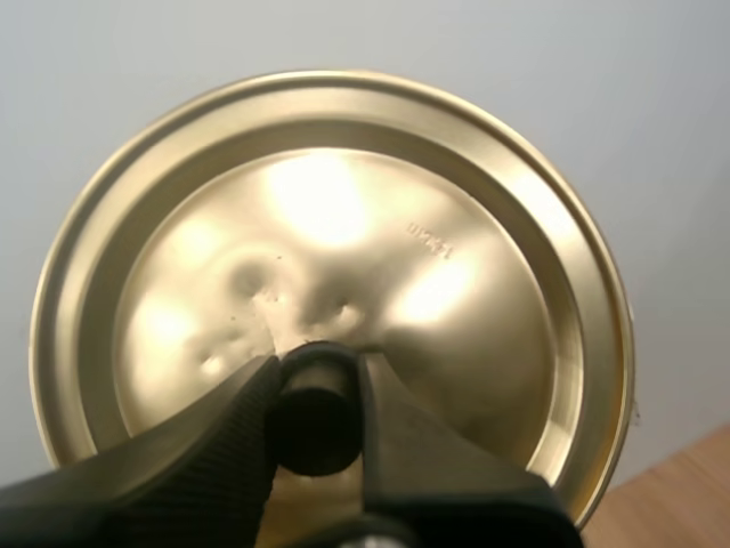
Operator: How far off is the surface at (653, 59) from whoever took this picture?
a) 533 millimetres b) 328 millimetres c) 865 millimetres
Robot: b
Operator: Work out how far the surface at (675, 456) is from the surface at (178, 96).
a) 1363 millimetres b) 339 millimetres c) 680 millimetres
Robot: c
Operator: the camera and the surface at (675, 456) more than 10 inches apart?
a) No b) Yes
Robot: b
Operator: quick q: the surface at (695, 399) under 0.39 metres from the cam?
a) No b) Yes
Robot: a
